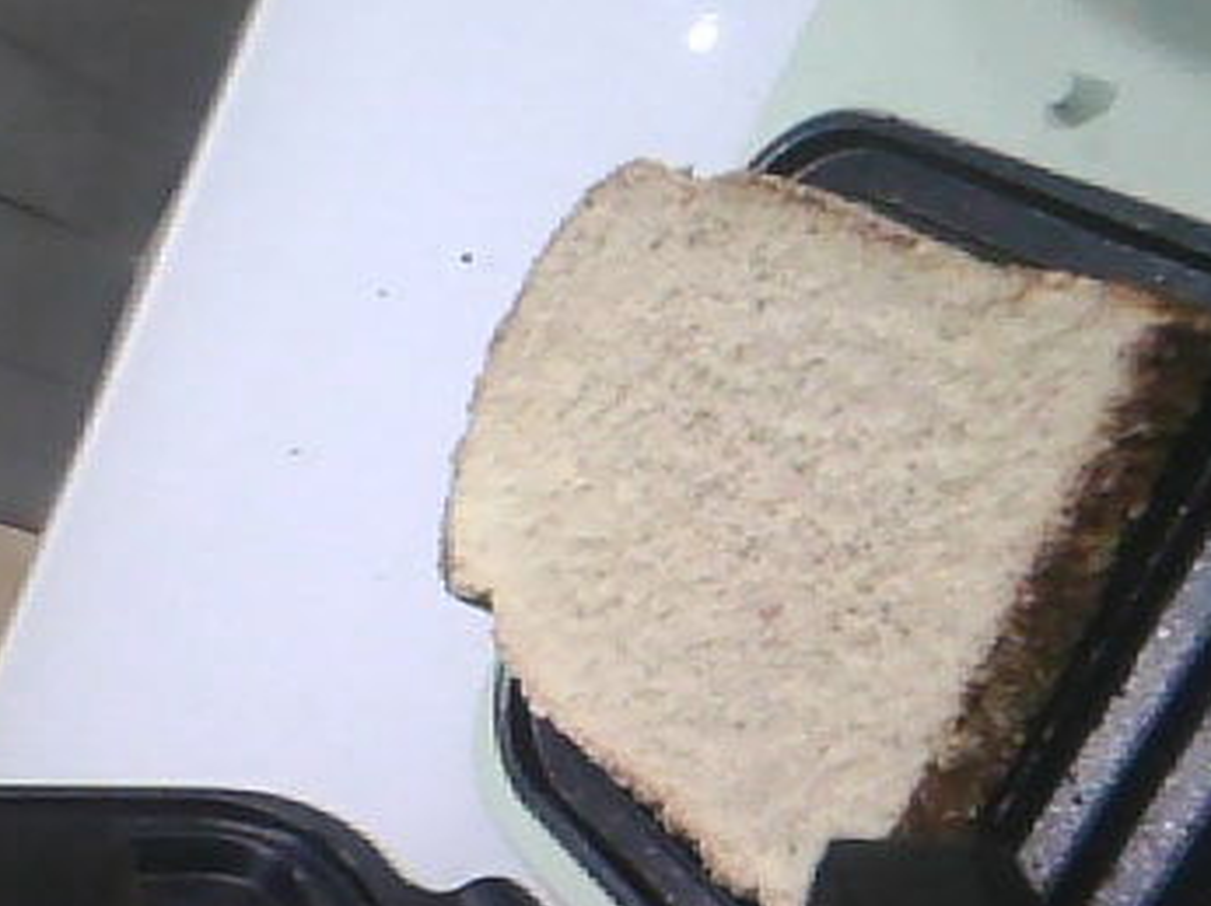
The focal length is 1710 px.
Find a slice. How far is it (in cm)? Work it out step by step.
Location: (803, 470)
Opposite edges: (633, 790), (915, 235)
Apparent size = √((915 − 633)² + (790 − 235)²) = 623 px
Actual size ≈ 10.3 cm
Depth = focal length × actual size / apparent size = 1710 × 10.3 / 623 = 28.3 cm
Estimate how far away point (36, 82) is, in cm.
123.5
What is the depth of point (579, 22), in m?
0.478
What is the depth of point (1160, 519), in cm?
23.6
